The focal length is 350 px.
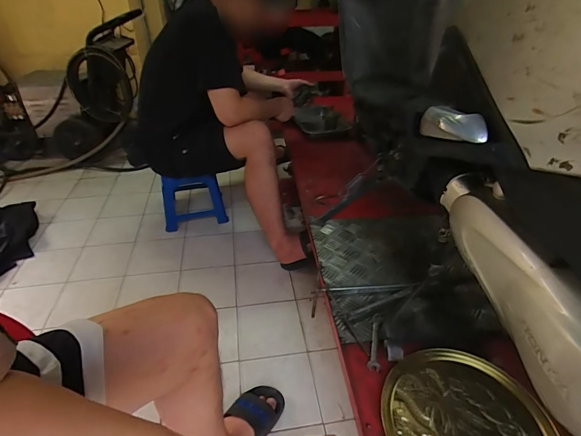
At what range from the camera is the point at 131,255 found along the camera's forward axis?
135.7 cm

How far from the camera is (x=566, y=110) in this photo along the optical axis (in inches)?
11.64

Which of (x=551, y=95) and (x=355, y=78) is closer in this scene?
(x=551, y=95)

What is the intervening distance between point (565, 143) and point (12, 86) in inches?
96.03

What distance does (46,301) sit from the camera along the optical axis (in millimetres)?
1206

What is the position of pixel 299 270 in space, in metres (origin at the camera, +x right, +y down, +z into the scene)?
(0.032, 0.190, 1.269)

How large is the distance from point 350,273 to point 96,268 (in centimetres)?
99.0

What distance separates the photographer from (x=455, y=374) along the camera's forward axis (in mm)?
624

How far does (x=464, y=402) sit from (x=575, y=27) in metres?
0.556

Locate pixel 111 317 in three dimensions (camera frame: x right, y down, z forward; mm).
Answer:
(-234, 131, 451)

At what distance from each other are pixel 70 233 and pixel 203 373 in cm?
130.3

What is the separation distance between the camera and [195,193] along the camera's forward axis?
1.732 m

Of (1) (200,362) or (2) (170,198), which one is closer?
(1) (200,362)

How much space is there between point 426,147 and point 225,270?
0.953 meters

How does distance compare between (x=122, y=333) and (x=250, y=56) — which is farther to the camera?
(x=250, y=56)

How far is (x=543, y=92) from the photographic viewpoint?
0.315 metres

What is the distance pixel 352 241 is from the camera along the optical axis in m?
0.941

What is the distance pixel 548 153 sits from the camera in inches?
12.70

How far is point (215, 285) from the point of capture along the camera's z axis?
1235 mm

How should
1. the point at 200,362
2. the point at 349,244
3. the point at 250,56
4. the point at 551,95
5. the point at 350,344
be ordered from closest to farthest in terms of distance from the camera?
1. the point at 551,95
2. the point at 200,362
3. the point at 350,344
4. the point at 349,244
5. the point at 250,56

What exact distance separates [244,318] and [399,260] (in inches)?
21.23

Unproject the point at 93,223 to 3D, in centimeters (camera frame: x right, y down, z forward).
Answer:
(-88.6, 2.4, 155.5)

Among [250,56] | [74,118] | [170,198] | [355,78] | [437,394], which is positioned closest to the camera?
[437,394]
